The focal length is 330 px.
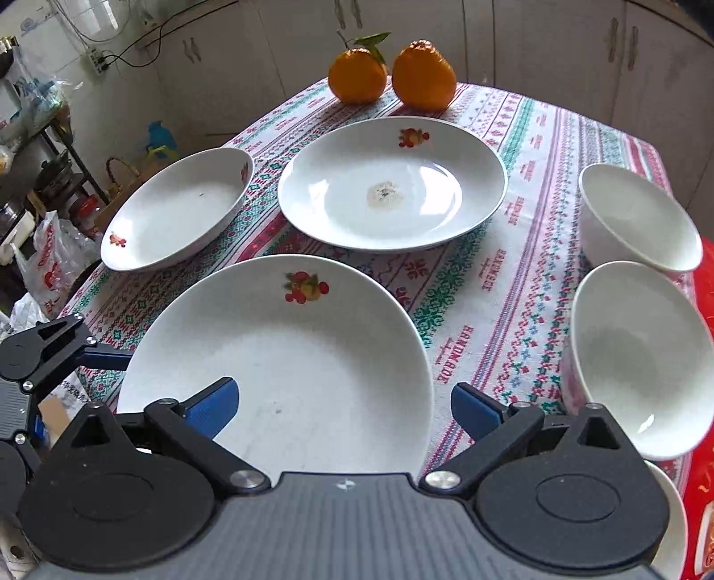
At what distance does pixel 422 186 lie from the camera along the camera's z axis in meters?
0.270

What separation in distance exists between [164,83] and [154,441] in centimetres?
201.9

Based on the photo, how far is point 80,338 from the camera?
18.1 centimetres

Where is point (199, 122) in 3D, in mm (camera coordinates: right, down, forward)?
(-822, -1034, 1529)

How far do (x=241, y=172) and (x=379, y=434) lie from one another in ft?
0.915

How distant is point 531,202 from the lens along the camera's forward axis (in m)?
0.243

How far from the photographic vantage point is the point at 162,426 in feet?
0.240

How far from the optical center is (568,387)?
130 mm

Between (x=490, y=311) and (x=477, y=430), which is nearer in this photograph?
(x=477, y=430)

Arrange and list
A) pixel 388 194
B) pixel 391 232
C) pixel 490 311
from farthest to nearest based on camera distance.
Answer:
pixel 388 194 > pixel 391 232 > pixel 490 311

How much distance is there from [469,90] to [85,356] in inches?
21.02

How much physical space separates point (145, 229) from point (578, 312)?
386 mm

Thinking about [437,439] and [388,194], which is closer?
[437,439]

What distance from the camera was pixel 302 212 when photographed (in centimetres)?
24.6

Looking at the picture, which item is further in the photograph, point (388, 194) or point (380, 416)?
point (388, 194)

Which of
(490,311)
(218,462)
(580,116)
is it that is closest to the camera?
(218,462)

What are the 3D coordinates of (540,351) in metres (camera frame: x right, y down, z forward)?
(0.116, 0.027, 0.174)

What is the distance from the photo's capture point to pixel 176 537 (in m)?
0.038

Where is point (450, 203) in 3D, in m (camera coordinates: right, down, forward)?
(0.085, -0.084, 0.252)

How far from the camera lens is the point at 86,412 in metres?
0.069

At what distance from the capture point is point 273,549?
40 millimetres

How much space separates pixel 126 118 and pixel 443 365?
1.903 m

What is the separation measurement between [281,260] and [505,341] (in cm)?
14.6
